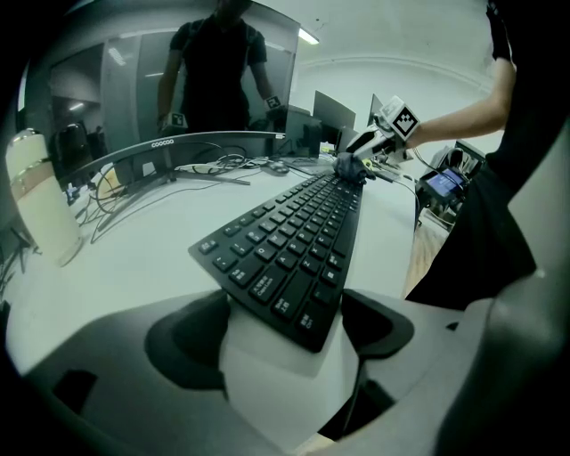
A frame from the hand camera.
Measured in 3D, the distance from the spot at (264,303) to the spot at (343,186) is 0.316 meters.
The segment joining the spot at (352,209) and the spot at (282,240) has a length of 0.156 meters.
Measured in 3D, the distance from the spot at (326,340) to the spot at (269,331) is 0.043 meters.
Comparing how far the spot at (282,240) and the spot at (343,186) are from the camera, the nearer is the spot at (282,240).
The camera is separated from the spot at (226,154) by 0.436 meters.
From the viewpoint of this photo, the spot at (352,209) is 0.220 meters away.
